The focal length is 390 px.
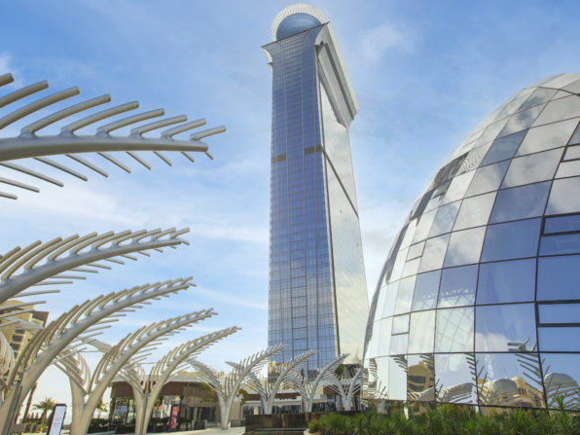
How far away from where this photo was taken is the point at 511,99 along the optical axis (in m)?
17.9

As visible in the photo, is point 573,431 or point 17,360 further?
point 17,360

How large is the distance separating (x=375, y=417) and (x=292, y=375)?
33.0 metres

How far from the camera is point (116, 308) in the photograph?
19.9 metres

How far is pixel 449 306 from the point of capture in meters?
13.0

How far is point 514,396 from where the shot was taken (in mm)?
10623

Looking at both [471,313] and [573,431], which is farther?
[471,313]

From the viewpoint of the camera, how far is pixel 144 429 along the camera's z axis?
94.4ft

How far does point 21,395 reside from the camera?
17179 mm

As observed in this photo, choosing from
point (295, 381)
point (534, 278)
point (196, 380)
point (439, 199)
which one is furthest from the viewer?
point (196, 380)

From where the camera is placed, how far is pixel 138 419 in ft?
94.7

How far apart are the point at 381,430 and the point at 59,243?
11.7 metres

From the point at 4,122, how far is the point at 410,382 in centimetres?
1328

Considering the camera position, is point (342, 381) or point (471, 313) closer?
point (471, 313)

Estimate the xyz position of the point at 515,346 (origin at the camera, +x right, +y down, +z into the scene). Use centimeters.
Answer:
(644, 369, 1103)

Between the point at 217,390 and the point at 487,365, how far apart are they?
113 ft

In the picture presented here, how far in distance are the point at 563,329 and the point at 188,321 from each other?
22.3m

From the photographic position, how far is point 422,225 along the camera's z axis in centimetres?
1636

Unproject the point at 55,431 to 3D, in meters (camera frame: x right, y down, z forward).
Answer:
(-14.00, 12.85, 24.36)

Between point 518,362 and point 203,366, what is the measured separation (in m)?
33.1

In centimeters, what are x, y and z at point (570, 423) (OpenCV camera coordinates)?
(617, 453, 845)

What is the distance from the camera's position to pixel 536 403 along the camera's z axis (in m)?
10.2

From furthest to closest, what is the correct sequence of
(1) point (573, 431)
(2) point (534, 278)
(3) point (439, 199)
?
1. (3) point (439, 199)
2. (2) point (534, 278)
3. (1) point (573, 431)
